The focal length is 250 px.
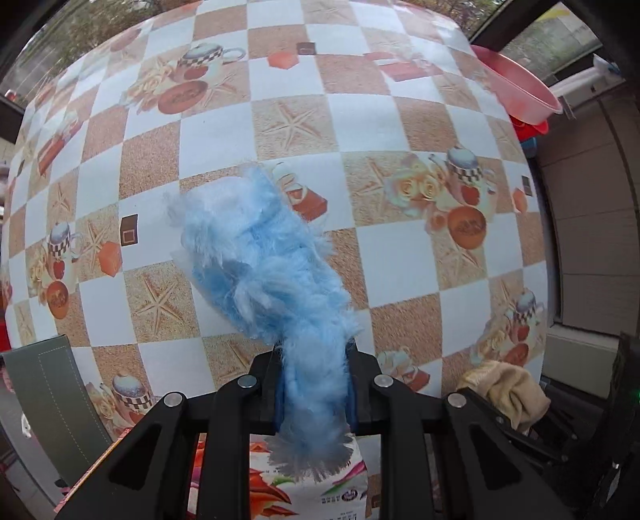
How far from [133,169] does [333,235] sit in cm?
18.8

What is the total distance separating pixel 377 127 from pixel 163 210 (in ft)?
0.64

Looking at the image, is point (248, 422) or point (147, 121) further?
point (147, 121)

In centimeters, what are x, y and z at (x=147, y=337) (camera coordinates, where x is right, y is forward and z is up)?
(-14.0, 16.7, -5.4)

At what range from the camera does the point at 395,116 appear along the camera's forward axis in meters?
0.19

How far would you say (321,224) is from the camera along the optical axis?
18.2 cm

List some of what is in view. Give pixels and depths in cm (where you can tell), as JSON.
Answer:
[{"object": "blue fluffy sock", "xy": [272, 275], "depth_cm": 8.3}, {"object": "printed carton", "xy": [320, 492]}, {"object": "pink basin", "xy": [516, 92]}, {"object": "beige sock", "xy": [508, 390], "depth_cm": 11.2}, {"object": "table", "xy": [279, 80], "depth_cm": 17.4}]

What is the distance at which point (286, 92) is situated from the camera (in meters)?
0.17

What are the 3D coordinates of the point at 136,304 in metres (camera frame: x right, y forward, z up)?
(-0.148, 0.166, -0.026)

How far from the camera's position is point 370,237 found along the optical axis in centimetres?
18.6

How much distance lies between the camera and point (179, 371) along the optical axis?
0.17m

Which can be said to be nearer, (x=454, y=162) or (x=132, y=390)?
(x=132, y=390)

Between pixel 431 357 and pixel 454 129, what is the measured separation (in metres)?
0.23

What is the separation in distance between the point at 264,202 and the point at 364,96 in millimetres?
179

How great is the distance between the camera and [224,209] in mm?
79

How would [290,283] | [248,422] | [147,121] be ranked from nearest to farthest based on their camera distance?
[248,422] → [290,283] → [147,121]

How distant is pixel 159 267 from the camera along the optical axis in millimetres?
168

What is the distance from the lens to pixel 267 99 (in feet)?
0.57
